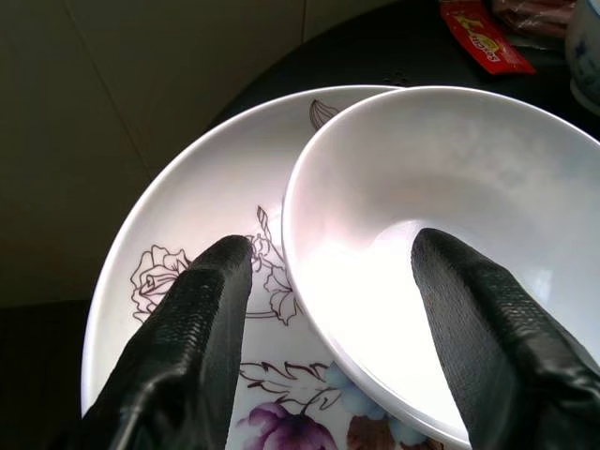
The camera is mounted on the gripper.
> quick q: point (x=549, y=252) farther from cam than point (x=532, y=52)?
No.
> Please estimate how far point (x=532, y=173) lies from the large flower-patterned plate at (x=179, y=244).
It's about 14.9 cm.
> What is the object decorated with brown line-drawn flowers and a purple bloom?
A white plate.
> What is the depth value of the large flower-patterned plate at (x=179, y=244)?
I'd estimate 15.3 cm.
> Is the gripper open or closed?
It is open.
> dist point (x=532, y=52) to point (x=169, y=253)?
I'd say 28.2 cm.
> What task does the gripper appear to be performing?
The gripper appears to be picking up a white bowl from a plate or placing it there.
